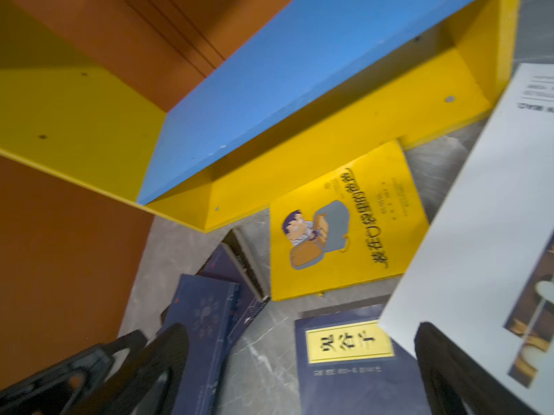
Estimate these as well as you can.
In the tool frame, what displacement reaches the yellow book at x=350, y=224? right by 6.5 cm, down by 6.6 cm, forward by 18.5 cm
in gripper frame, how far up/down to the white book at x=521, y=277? down by 3.6 cm
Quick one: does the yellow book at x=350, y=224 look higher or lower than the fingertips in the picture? higher
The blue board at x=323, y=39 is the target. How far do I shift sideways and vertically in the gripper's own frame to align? right by 2.7 cm, up by 11.9 cm
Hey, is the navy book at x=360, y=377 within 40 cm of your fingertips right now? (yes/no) yes
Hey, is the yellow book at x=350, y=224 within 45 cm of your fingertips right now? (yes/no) yes
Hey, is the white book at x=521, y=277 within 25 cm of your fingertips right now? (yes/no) yes
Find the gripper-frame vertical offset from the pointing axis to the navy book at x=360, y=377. down by 15.6 cm
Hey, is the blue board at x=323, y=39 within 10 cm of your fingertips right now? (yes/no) no
